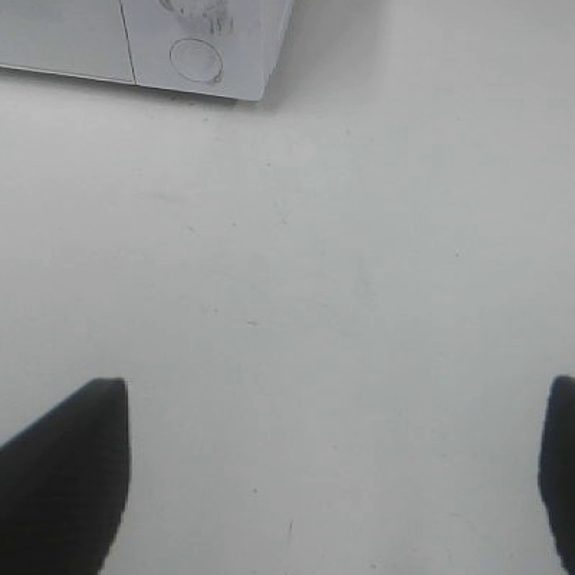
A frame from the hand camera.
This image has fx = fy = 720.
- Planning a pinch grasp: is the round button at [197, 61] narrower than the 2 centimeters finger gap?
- No
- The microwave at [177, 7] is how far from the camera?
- 44.5 centimeters
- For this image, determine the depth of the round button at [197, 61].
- 49.5 centimeters
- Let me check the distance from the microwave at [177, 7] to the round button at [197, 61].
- 5.4 centimeters
